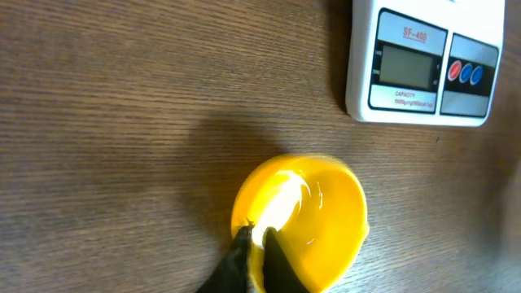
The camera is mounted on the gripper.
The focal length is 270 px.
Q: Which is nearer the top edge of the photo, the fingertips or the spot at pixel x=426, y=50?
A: the spot at pixel x=426, y=50
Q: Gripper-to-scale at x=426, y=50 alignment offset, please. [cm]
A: right by 10.6 and up by 5.4
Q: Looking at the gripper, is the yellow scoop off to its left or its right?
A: right
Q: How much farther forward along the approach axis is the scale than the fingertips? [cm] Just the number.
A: 10.7
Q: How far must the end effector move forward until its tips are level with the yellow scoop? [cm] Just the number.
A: 4.3
